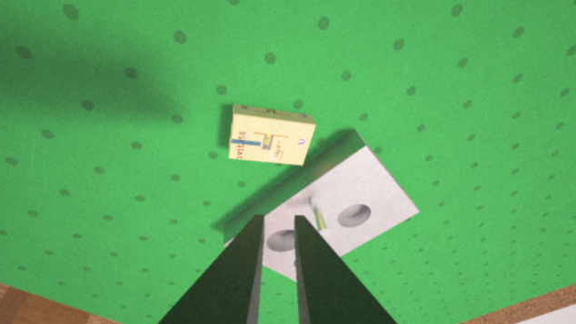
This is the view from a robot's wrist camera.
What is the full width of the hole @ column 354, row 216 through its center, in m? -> 0.036
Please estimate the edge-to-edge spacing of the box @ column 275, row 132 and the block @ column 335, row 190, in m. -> 0.014
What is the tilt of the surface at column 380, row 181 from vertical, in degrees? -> 90
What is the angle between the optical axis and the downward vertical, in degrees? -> 39
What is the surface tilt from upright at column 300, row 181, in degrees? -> 0
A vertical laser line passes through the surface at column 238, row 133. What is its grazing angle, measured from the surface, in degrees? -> 90
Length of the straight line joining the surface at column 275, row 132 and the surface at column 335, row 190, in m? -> 0.081
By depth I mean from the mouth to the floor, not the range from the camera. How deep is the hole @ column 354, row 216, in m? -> 0.013
